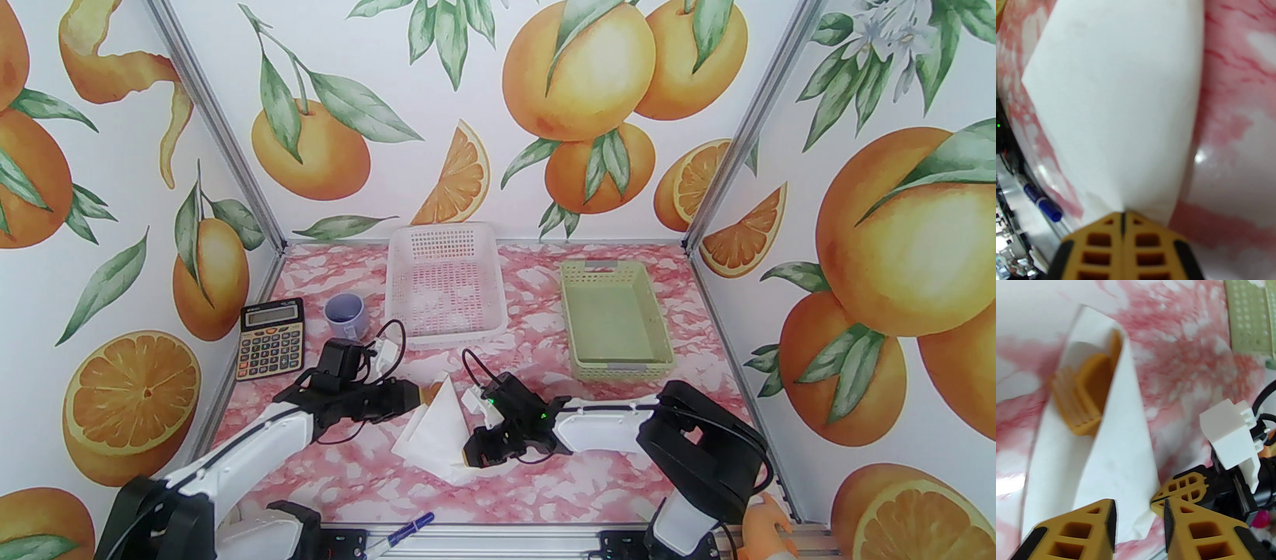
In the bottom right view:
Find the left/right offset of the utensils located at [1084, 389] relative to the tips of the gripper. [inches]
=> 1 inch left
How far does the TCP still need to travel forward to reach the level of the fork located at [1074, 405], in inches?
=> 2 inches
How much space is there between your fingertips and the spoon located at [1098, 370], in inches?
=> 4 inches
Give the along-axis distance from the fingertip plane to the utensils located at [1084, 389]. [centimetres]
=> 7 centimetres
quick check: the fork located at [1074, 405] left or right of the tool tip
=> left
